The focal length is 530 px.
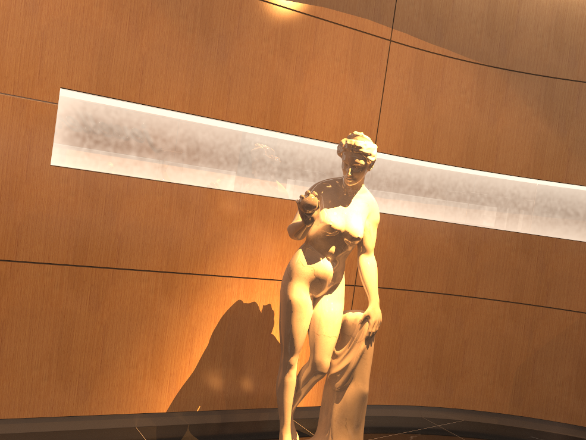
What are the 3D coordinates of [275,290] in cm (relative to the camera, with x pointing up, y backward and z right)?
(-44, -334, -11)

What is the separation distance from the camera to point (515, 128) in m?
3.83

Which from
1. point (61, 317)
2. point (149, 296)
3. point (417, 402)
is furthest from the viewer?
point (417, 402)

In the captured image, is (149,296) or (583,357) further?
(583,357)

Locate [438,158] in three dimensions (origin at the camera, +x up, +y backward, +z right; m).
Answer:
(0.43, -3.73, 1.03)

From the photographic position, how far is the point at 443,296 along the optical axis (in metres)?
3.81

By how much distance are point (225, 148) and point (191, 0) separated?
85 cm

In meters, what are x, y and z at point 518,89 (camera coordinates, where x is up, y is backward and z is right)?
(0.95, -3.82, 1.63)

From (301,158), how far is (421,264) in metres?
1.18

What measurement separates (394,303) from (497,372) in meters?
0.97

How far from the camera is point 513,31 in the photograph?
379 cm

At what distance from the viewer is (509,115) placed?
3817 millimetres

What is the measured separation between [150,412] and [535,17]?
147 inches

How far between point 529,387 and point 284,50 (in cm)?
298

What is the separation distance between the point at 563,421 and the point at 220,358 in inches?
103

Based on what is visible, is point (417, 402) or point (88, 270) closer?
point (88, 270)

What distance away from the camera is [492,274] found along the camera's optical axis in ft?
12.7

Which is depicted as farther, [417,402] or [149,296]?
[417,402]

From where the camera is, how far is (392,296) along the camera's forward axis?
3702 mm

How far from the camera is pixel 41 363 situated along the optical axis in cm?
281

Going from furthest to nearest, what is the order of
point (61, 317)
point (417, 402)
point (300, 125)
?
point (417, 402) → point (300, 125) → point (61, 317)

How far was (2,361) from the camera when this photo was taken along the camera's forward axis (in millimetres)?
2734

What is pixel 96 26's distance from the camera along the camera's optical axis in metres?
2.78
